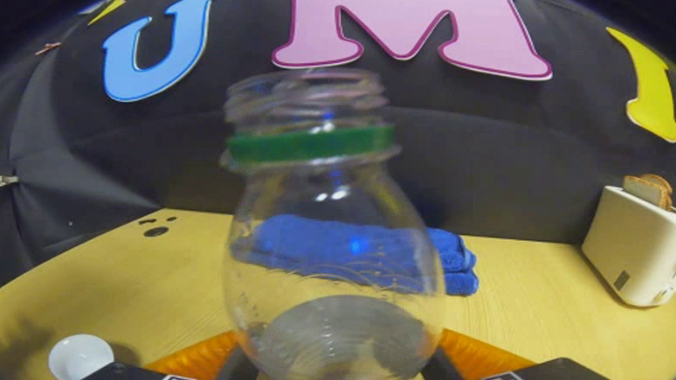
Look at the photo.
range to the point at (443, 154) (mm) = 351
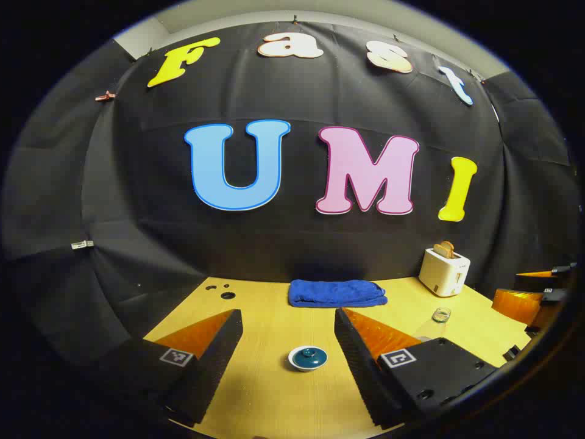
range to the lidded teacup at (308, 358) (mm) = 308
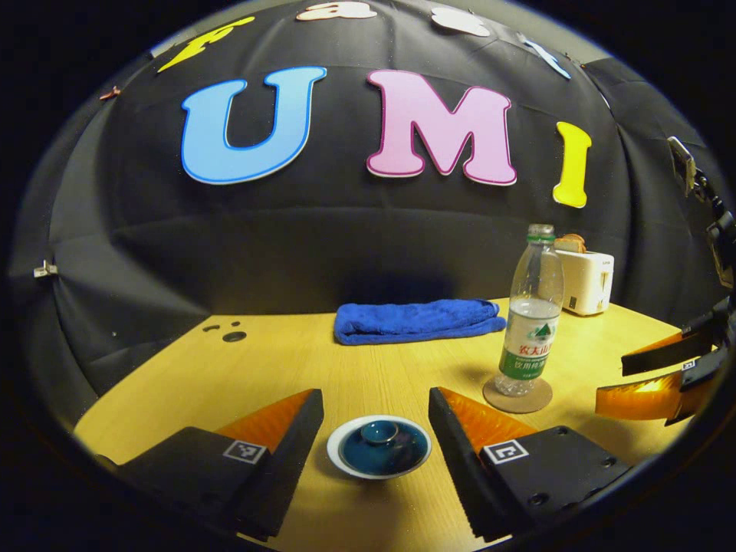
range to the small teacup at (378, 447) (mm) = 144
